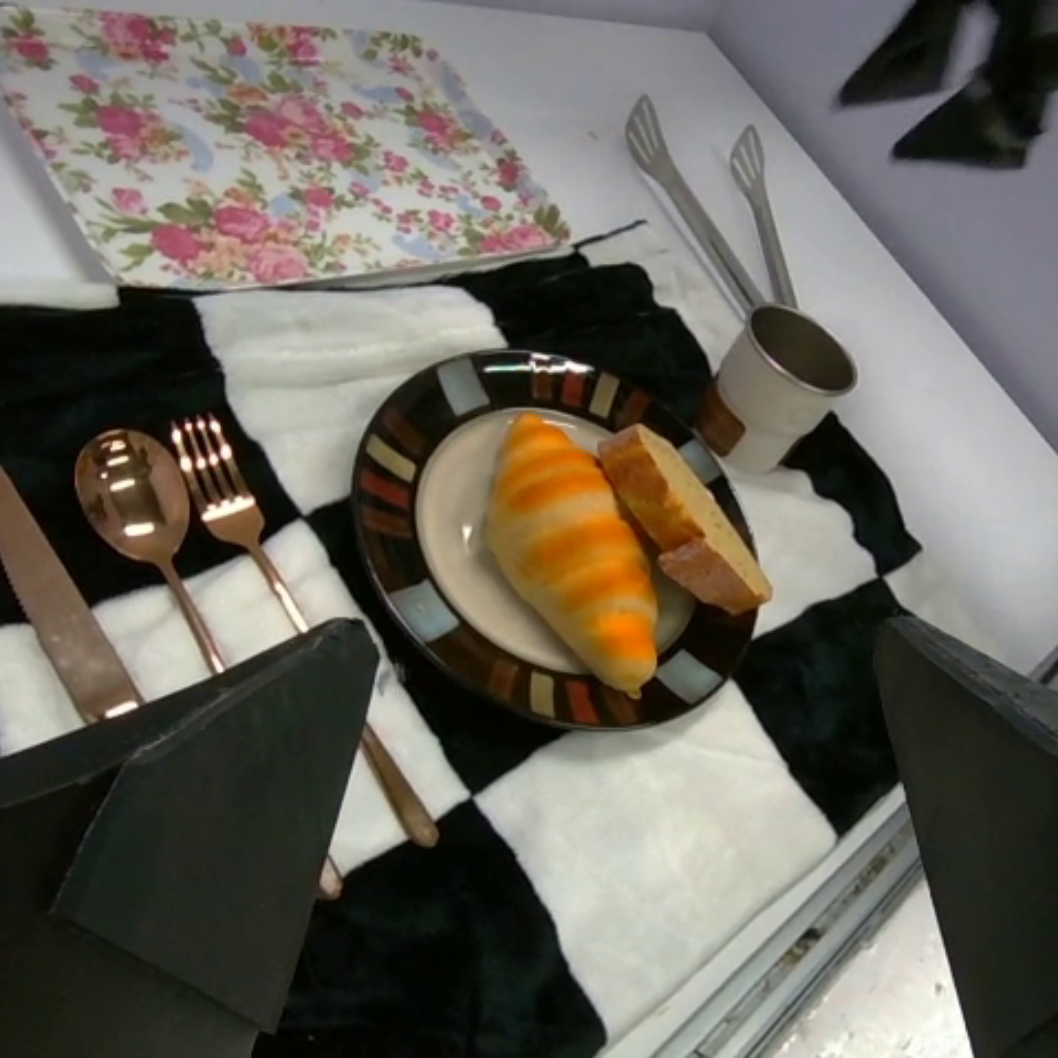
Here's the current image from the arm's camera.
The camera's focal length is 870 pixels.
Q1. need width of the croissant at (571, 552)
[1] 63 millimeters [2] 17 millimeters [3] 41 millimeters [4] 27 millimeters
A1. 1

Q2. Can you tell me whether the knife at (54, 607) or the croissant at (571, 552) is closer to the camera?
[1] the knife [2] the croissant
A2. 1

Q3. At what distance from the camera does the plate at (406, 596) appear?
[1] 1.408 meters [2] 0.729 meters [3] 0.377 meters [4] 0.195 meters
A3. 3

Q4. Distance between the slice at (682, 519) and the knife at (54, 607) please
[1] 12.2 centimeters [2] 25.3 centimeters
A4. 2

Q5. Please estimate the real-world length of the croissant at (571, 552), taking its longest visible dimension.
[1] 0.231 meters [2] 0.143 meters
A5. 2

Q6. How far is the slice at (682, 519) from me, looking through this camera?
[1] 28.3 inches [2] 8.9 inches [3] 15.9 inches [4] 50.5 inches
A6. 3

